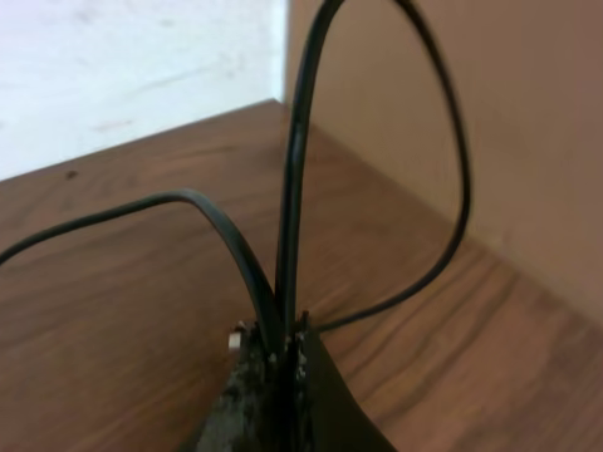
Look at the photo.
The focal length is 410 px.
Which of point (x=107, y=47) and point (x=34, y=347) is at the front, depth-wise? point (x=34, y=347)
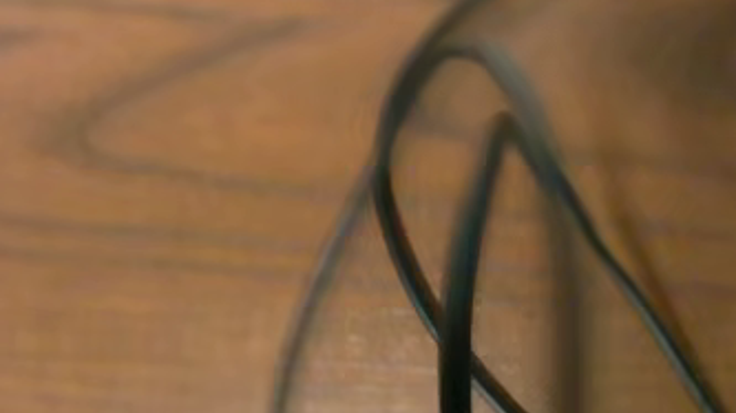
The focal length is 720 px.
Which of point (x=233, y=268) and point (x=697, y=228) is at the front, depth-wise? point (x=697, y=228)
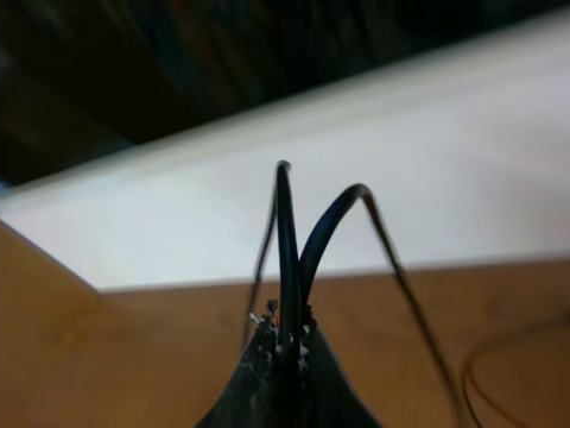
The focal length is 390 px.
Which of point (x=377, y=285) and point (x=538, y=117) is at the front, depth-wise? point (x=538, y=117)
